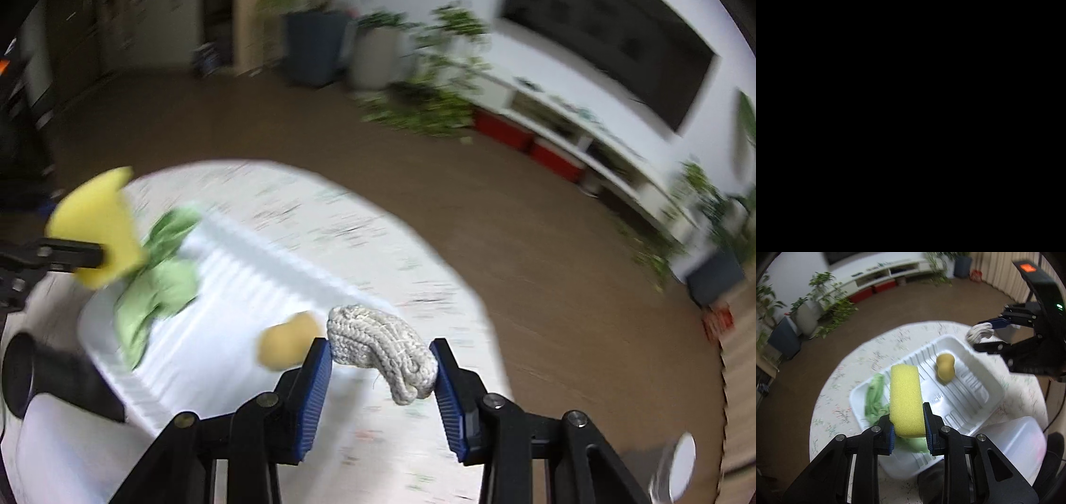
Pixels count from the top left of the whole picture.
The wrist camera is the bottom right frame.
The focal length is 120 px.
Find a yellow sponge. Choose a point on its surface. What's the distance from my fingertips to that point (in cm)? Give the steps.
Where the fingertips would meet: pixel (909, 407), depth ≈ 13.1 cm
Yellow sponge: pixel (906, 399), depth ≈ 9.0 cm
Ahead = object depth − fingertip depth = 9.0 − 13.1 = -4.1 cm
Right of the fingertips ≈ -0.3 cm
Down from the fingertips ≈ -1.7 cm
Straight-line distance = √(ahead² + right² + down²) = √((-4.1)² + (-0.3)² + (-1.7)²) = 4.4 cm
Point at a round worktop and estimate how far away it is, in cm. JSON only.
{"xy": [837, 388], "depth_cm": 25.6}
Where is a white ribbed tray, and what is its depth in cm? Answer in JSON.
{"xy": [965, 395], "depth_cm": 22.2}
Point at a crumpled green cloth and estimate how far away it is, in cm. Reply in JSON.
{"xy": [874, 399], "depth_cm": 17.1}
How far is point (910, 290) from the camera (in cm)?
134.6
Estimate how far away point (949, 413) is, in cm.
21.0
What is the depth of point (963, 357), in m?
0.254
